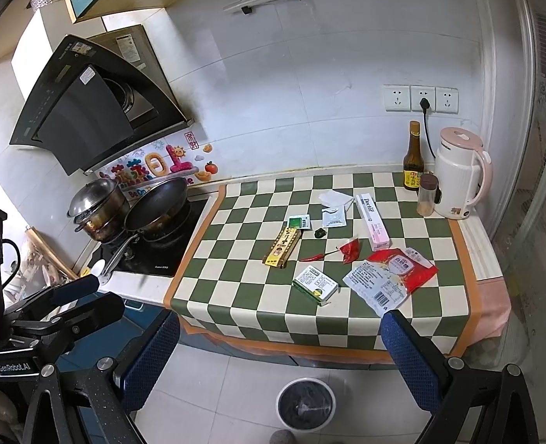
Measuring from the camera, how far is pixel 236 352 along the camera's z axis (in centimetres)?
105.5

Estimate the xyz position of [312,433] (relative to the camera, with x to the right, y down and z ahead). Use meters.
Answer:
(0.185, 1.027, 0.826)

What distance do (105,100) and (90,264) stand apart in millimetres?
846

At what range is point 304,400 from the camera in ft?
2.975

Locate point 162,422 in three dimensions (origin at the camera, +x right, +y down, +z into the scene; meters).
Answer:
(-0.718, 1.223, 0.987)

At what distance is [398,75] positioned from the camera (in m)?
0.570

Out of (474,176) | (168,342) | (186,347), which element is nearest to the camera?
(168,342)

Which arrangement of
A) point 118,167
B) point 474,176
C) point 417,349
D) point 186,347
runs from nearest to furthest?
point 417,349 → point 474,176 → point 118,167 → point 186,347

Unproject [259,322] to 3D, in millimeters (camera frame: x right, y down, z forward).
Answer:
(-37, 262, 587)

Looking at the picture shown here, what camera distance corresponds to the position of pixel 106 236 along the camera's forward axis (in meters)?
0.950

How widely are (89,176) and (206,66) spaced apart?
0.959 meters

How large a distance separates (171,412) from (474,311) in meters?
1.610

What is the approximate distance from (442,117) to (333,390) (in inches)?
51.20

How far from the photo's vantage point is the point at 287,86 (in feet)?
2.285

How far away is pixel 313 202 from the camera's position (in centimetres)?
81.9

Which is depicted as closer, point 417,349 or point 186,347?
point 417,349

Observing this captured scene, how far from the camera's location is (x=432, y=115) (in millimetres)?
618

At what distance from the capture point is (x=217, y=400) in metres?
1.067

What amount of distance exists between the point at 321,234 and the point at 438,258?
0.351 meters

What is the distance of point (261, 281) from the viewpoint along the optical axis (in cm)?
64.2

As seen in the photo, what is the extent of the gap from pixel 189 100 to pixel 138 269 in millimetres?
681

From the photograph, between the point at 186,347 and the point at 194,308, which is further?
the point at 186,347

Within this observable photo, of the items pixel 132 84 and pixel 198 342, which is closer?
pixel 132 84
